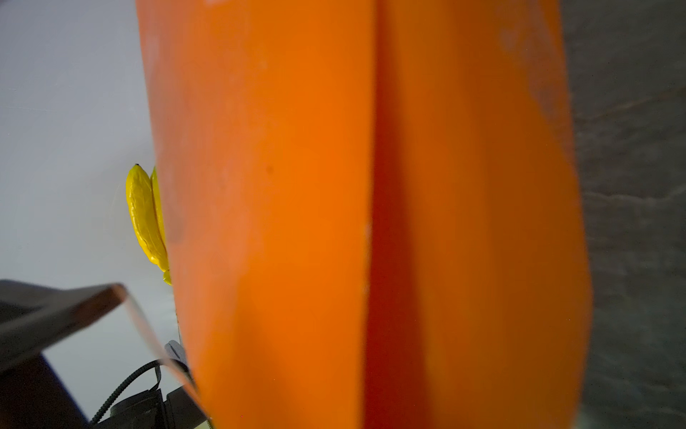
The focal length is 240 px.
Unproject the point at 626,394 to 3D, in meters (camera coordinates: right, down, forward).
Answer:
(0.079, 0.050, 0.068)

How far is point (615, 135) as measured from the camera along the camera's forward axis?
64 mm

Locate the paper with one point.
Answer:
(297, 222)

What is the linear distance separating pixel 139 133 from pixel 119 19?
0.694 ft

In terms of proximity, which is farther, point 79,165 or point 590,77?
point 79,165

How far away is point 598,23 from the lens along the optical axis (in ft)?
0.208

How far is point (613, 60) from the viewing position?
0.205ft

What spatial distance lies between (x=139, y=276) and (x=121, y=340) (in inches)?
5.78

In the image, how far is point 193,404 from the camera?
1.201 feet

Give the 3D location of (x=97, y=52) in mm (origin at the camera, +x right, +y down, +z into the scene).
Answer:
(-494, -284, 475)

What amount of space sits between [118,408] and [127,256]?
31.9 centimetres

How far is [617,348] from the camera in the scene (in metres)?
0.068

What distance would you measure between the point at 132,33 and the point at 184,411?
0.669 m

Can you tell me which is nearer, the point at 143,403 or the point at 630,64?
the point at 630,64

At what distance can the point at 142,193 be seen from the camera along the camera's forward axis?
0.424 metres

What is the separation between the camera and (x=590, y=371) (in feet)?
0.239

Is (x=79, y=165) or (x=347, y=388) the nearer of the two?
(x=347, y=388)

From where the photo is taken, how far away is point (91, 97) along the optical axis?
0.476 m
